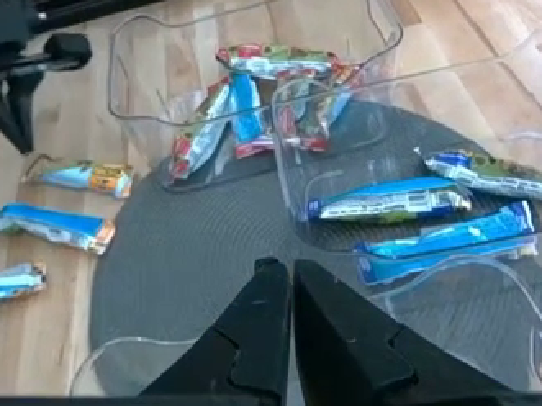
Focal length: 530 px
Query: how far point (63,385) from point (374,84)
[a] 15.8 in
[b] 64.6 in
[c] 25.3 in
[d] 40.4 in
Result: [a] 15.8 in
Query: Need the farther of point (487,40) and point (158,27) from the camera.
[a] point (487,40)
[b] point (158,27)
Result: [b] point (158,27)
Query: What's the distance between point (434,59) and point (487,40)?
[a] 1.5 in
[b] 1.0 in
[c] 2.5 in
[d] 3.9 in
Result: [c] 2.5 in
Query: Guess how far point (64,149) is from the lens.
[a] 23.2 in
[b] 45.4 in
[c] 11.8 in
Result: [a] 23.2 in
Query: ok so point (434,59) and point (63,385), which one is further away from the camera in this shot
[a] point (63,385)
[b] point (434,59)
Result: [b] point (434,59)
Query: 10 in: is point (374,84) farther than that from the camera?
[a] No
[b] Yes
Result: [b] Yes
